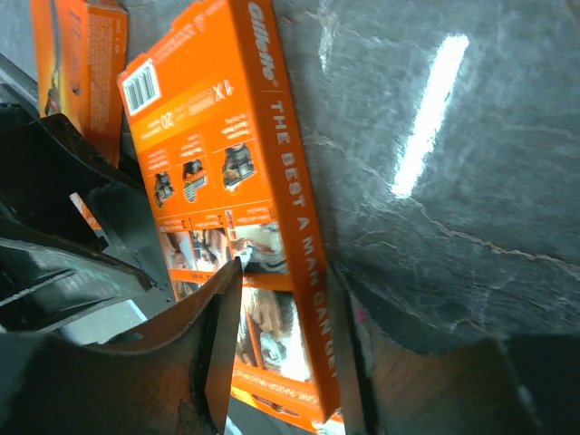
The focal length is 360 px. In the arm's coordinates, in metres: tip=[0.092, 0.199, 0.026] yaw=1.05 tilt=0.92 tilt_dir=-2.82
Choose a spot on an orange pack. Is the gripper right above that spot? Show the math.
Orange pack: pixel (210, 112)
Where the gripper would land: (283, 267)
Error right in the image ≈ -0.031 m
Error up in the image ≈ 0.062 m
Image right, in the arm's axes = (cos(yaw), sin(yaw)) = (cos(1.05), sin(1.05)) = (0.498, 0.867)
Image up, in the arm's axes = (-sin(yaw), cos(yaw)) = (-0.867, 0.498)
Move = error right × image right + error up × image up = -0.031 × (0.498, 0.867) + 0.062 × (-0.867, 0.498) = (-0.069, 0.004) m
Target = tip + move = (0.092, 0.199) + (-0.069, 0.004) = (0.023, 0.203) m
Distance to move = √((-0.069)² + 0.004²) = 0.069 m
Lined up (within 0.02 m)? 0.069 ≥ 0.02, so no
